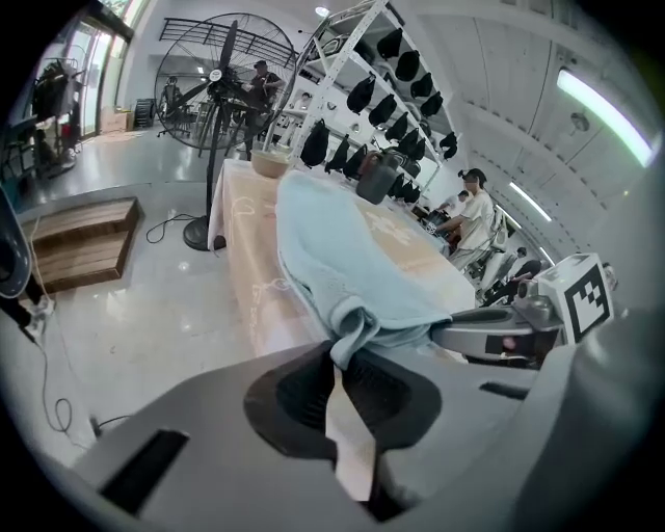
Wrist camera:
Q: How far does pixel [242, 167] lie from the point of view of this shot?
A: 349 mm
Q: i need the depth for pixel [399, 222]
A: 638 mm
Q: Okay, how far behind pixel [282, 314] does pixel [324, 148] sit?
A: 660 mm
Q: Tell me the distance from the viewpoint to pixel [239, 228].
A: 188 mm
Q: What's the distance between pixel [282, 314] and pixel [242, 167]?
A: 423 mm
Q: When you look at this picture and think about how far things are from the camera, which would you say is nearer, pixel [190, 310] or pixel [267, 324]?
A: pixel [267, 324]
